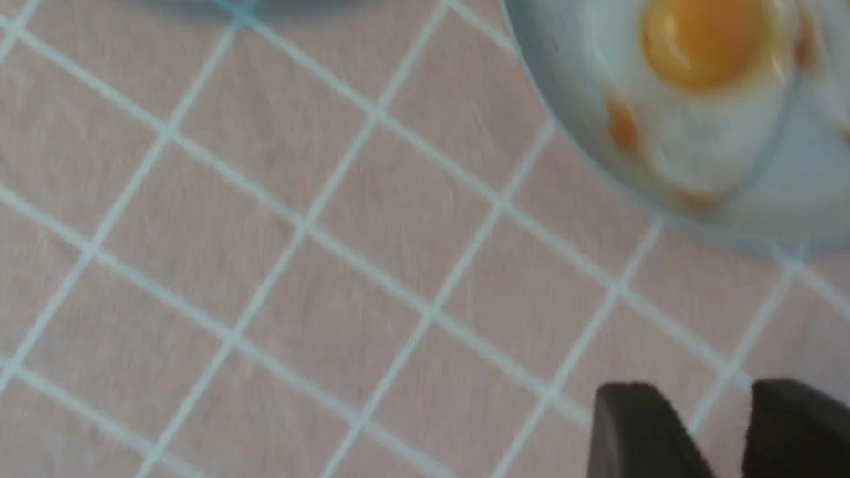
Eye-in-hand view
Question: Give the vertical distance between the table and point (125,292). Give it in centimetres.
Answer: 0.0 centimeters

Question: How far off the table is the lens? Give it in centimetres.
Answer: 25.3 centimeters

